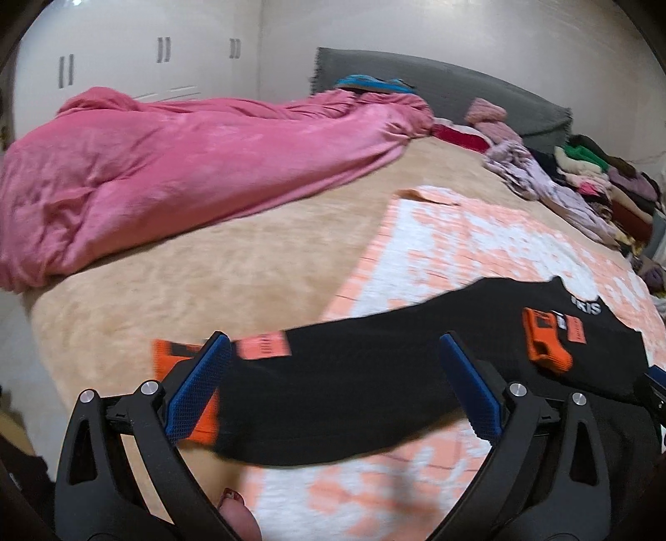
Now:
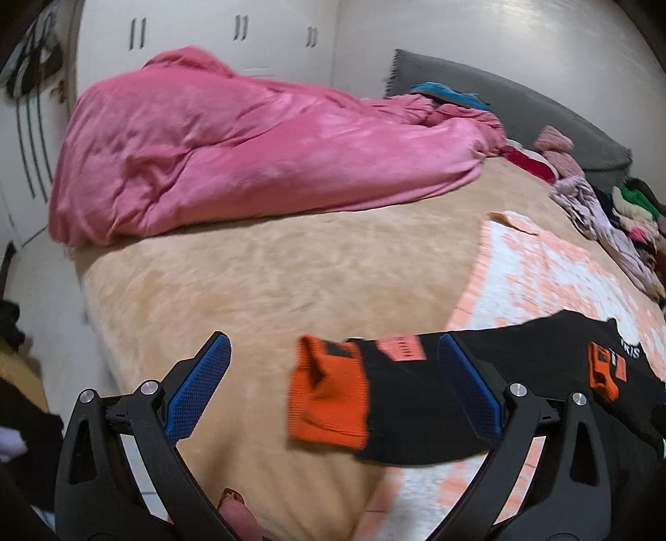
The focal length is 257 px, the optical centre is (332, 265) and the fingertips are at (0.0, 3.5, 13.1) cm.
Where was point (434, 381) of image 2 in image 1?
[293, 377]
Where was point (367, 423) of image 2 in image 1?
[216, 420]
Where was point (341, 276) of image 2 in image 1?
[220, 282]
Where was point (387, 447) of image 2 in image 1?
[245, 445]
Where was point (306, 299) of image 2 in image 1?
[183, 308]
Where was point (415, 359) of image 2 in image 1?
[276, 356]
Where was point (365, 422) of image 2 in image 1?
[213, 419]
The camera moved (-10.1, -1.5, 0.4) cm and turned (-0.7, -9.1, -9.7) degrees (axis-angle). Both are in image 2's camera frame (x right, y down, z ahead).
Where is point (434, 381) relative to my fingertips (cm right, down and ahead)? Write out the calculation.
In image 1: (293, 377)
Lens distortion: too large to triangulate
Depth by eye: about 18.7 cm
Right of the camera: about 8.5 cm
Down from the camera: about 9.7 cm
From the fingertips = (right, down, depth) - fingertips = (8.5, 9.7, 18.7) - (0.0, 3.5, 13.1) = (8.5, 6.2, 5.6) cm
Between the fingers? no
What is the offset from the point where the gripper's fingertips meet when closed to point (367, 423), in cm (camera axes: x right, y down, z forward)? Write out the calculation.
In image 1: (216, 420)
Lens distortion: too large to triangulate
Depth by eye: about 15.3 cm
Right of the camera: about 2.4 cm
Down from the camera: about 11.0 cm
From the fingertips = (right, down, depth) - fingertips = (2.4, 11.0, 15.3) - (0.0, 3.5, 13.1) = (2.4, 7.5, 2.2) cm
Between the fingers? no
